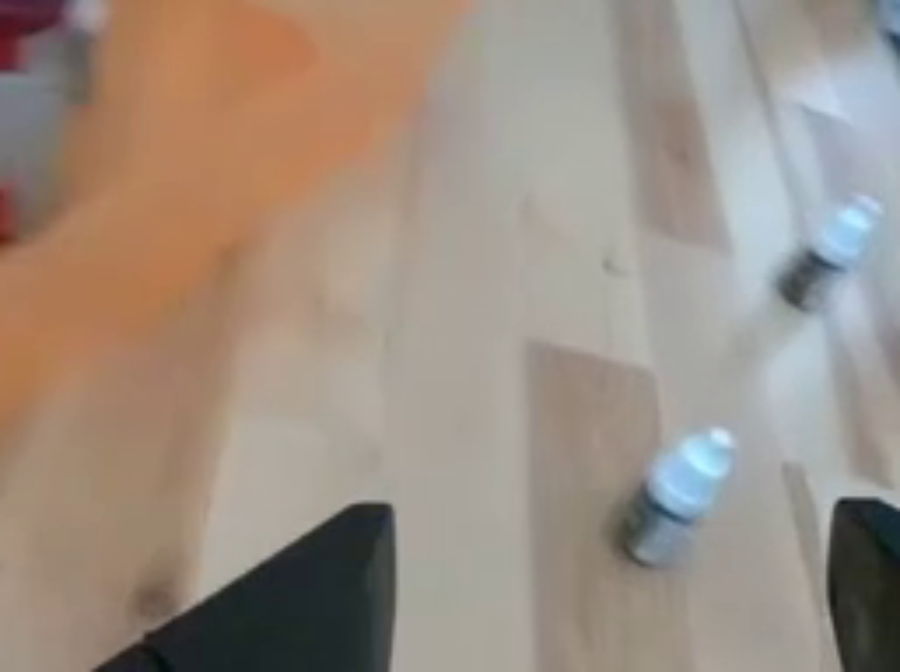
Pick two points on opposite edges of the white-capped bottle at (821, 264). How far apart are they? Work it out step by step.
Real size ≈ 4.9 cm
Edge pixels: (789, 302), (874, 205)
Size in the image = √((874 - 789)² + (302 - 205)²) = 129 px
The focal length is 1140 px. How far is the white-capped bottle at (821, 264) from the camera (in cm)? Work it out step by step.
Depth = focal length × real size / size in the image = 1140 × 4.9 / 129 = 43.3 cm
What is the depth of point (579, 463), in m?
0.346
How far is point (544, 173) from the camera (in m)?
0.441
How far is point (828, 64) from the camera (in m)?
0.610
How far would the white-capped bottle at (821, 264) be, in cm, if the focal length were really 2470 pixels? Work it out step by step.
Depth = focal length × real size / size in the image = 2470 × 4.9 / 129 = 93.8 cm
